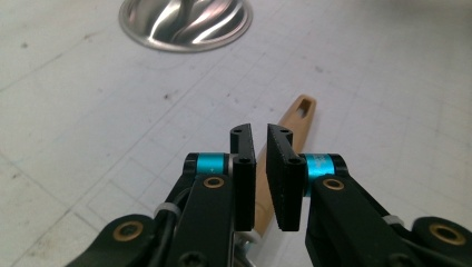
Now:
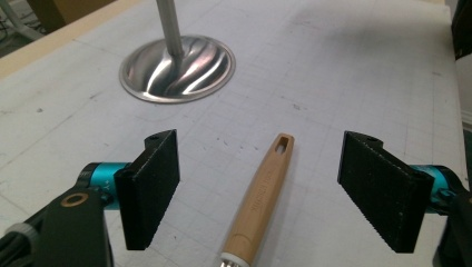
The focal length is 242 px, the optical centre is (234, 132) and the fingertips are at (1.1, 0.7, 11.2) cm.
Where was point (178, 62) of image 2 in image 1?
[188, 8]
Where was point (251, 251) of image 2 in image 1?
[264, 222]
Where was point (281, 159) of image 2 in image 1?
[301, 124]
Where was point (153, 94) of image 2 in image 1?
[157, 39]
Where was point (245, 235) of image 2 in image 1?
[259, 203]
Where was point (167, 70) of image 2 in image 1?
[175, 15]
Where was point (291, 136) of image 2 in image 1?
[313, 99]
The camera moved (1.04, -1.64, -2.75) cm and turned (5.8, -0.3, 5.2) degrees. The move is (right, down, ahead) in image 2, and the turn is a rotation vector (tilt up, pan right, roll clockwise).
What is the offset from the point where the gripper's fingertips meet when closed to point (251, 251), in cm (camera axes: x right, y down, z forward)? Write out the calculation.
Match in image 1: (264, 222)
Lens distortion: small
With the camera's turn undone = (264, 222) rotated by (-5.8, 0.3, -5.2) degrees = (276, 248)
Disparity in x = 276 − 251 = 25 px
Pixels from centre = 276 − 234 = 42 px
Depth = (focal length × move right − pixels from centre × move ahead) / disparity = (242 × 1.04 − 42 × (-2.75)) / 25 = (251.68 − (-115.5)) / 25 = 367.18 / 25 = 14.7 cm
Right of the camera = (x − centre x) × depth / focal length = (251 − 234) × 14.7 / 242 = 1.0 cm
Down from the camera = (y − centre y) × depth / focal length = (251 − 132) × 14.7 / 242 = 7.2 cm
From the fingertips = (right, down, depth) − fingertips = (1.0, 7.2, 14.7) − (1.1, 0.7, 11.2) = (-0.1, 6.5, 3.5) cm
Between the fingers? no
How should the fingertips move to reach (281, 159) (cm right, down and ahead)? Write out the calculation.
Match in image 1: (301, 124)
Lens distortion: small
With the camera's turn undone = (301, 124) rotated by (-5.8, 0.3, -5.2) degrees = (303, 142)
Disparity in x = 303 − 281 = 22 px
Pixels from centre = 303 − 234 = 69 px
Depth = (focal length × move right − pixels from centre × move ahead) / disparity = (242 × 1.04 − 69 × (-2.75)) / 22 = (251.68 − (-189.75)) / 22 = 441.43 / 22 = 20.1 cm
Right of the camera = (x − centre x) × depth / focal length = (281 − 234) × 20.1 / 242 = 3.9 cm
Down from the camera = (y − centre y) × depth / focal length = (159 − 132) × 20.1 / 242 = 2.2 cm
From the fingertips = (right, down, depth) − fingertips = (3.9, 2.2, 20.1) − (1.1, 0.7, 11.2) = (2.8, 1.5, 8.9) cm
Between the fingers? no
